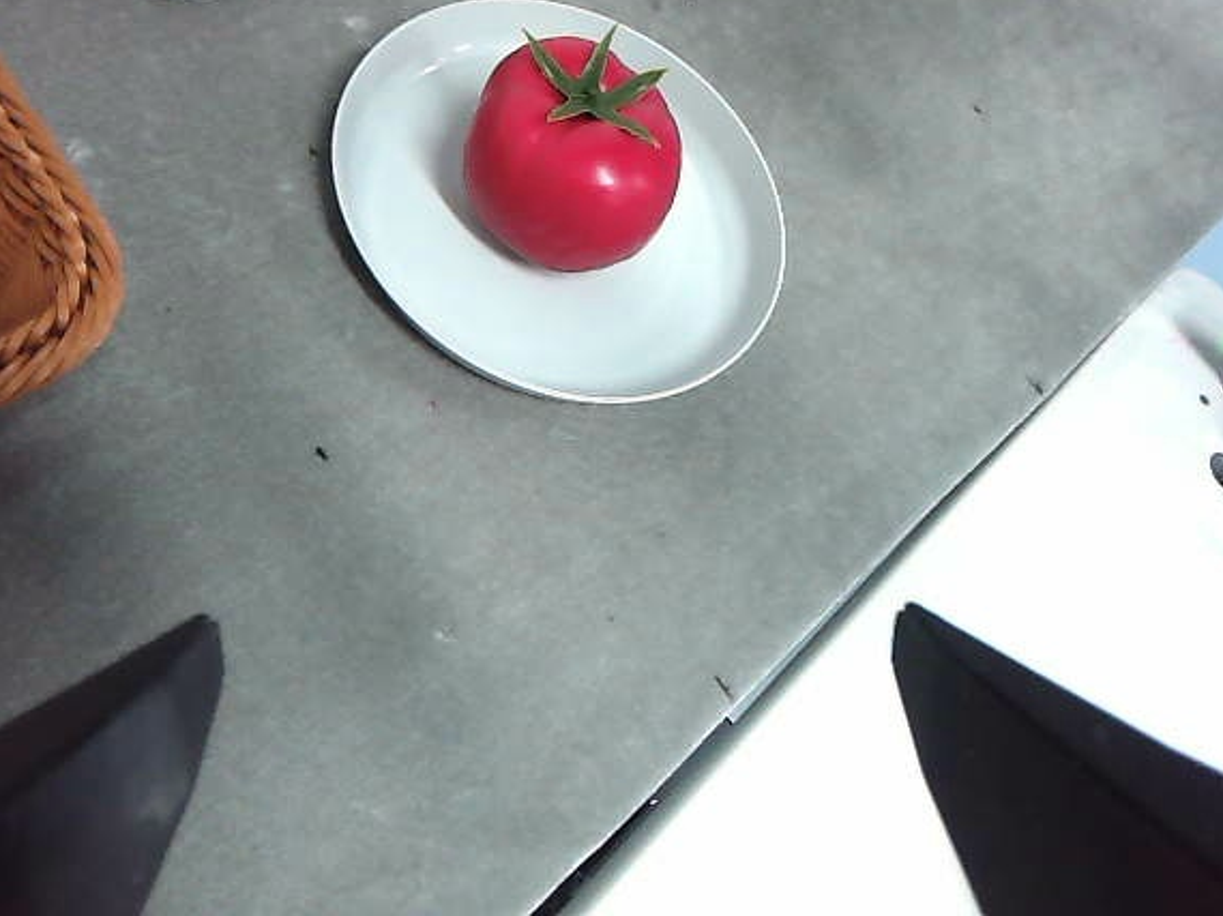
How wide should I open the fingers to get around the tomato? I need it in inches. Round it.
~3 inches
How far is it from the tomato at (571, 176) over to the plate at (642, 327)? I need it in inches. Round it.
~3 inches
